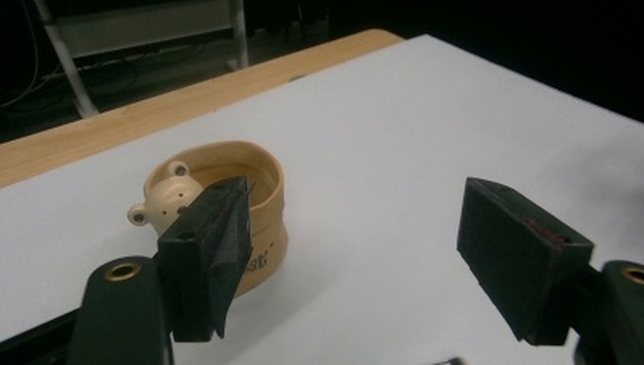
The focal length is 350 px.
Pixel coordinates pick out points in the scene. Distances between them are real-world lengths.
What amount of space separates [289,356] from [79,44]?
1.587 meters

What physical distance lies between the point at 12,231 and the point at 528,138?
48.7 centimetres

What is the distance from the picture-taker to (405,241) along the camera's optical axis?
0.903 feet

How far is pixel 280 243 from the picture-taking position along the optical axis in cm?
22.7

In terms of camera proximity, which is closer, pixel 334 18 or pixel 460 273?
pixel 460 273

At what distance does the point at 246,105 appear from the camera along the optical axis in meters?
0.396

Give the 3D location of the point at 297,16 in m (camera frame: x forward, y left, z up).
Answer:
(2.169, 0.150, 1.025)

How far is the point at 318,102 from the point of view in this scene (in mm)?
411

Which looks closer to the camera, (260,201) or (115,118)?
(260,201)

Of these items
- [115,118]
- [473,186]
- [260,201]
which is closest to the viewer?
[473,186]

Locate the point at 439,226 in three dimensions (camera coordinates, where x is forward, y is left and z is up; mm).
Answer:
(289, -97, -37)

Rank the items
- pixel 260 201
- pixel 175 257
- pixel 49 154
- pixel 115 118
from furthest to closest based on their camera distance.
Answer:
pixel 115 118
pixel 49 154
pixel 260 201
pixel 175 257

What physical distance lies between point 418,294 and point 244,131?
0.229 m

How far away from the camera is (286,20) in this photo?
2153 millimetres

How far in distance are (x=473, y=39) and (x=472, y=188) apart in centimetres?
77.8

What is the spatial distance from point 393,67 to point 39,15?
1.358 meters

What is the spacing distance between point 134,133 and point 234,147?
0.215 metres

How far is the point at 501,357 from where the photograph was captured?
8.50 inches

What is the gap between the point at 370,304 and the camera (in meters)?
0.235

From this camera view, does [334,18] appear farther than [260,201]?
Yes

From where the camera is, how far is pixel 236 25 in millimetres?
1616

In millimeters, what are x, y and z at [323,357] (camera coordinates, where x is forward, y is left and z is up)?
(208, -1, -105)

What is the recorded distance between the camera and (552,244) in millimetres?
67
